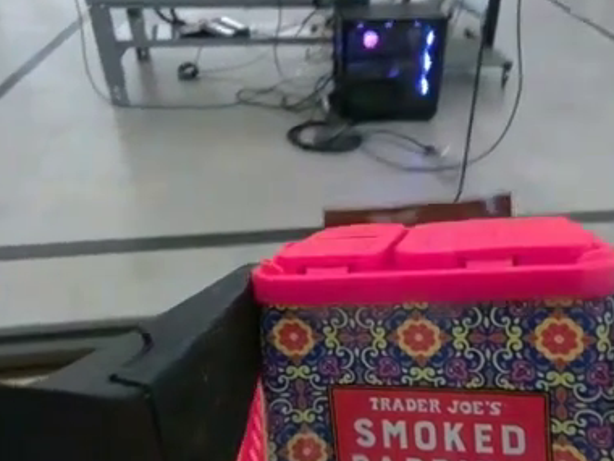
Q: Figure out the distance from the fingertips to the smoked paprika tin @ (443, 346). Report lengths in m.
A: 0.03 m
